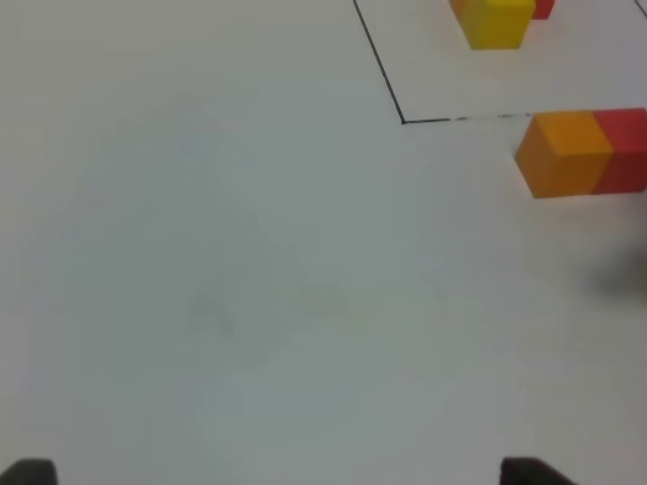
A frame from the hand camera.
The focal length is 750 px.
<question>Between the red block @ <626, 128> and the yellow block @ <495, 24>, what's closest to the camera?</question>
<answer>The red block</answer>
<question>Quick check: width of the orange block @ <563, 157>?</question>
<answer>2.4in</answer>
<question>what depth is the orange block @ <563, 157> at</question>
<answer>18.9in</answer>
